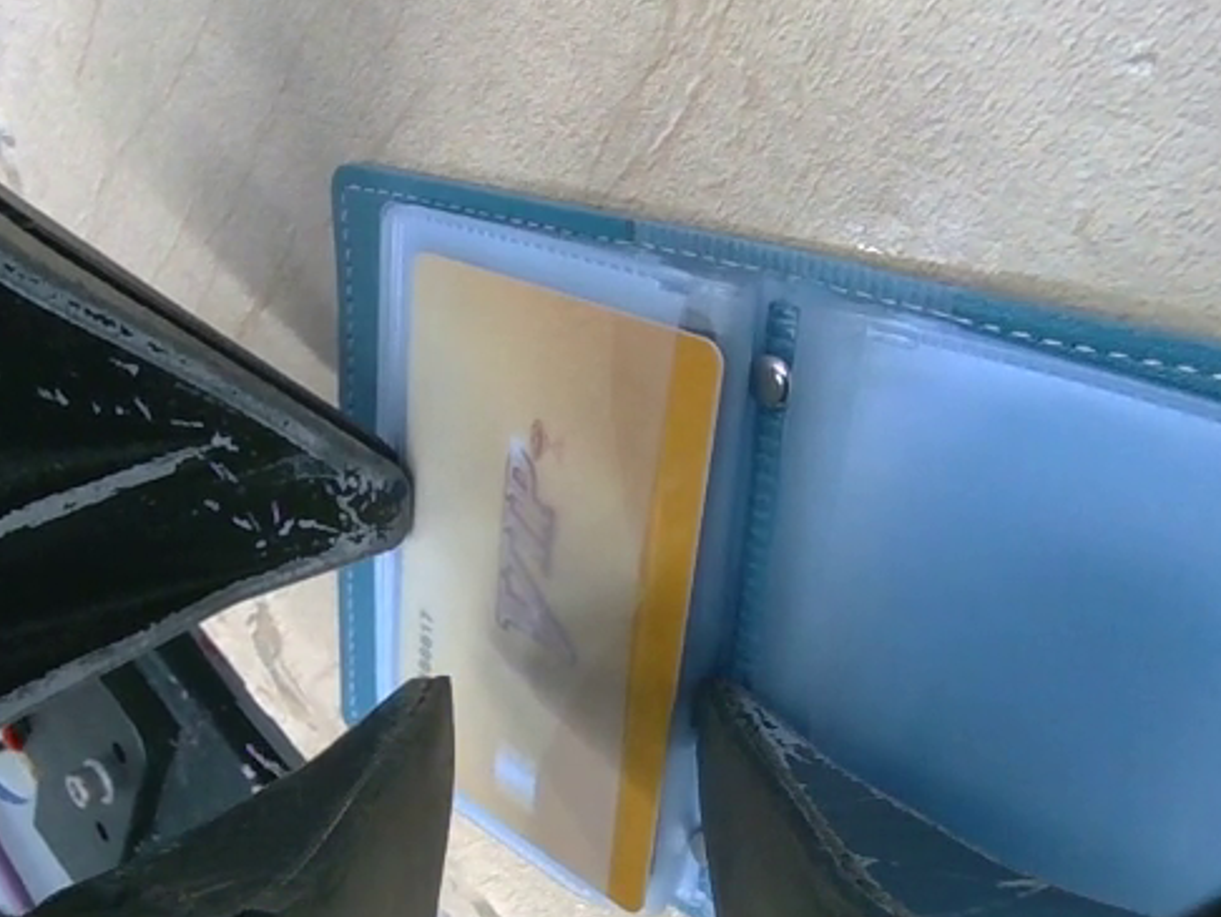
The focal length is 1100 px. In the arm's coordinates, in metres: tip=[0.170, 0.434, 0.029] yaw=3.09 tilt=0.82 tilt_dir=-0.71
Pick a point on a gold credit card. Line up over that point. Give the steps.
Gold credit card: at (543, 553)
Going straight down, the gripper lands at: (610, 688)
Gap right in the image ≈ -0.012 m
Gap up in the image ≈ 0.017 m
Image right, in the arm's axes = (cos(yaw), sin(yaw)) = (cos(3.09), sin(3.09)) = (-0.999, 0.052)
Image up, in the arm's axes = (-sin(yaw), cos(yaw)) = (-0.052, -0.999)
Move = gap right × image right + gap up × image up = -0.012 × (-0.999, 0.052) + 0.017 × (-0.052, -0.999) = (0.011, -0.018) m
New position = tip + move = (0.170, 0.434) + (0.011, -0.018) = (0.181, 0.416) m
Length of the move = √(0.011² + (-0.018)²) = 0.021 m
Lined up to begin with (within 0.02 m)? 0.021 ≥ 0.02, so no
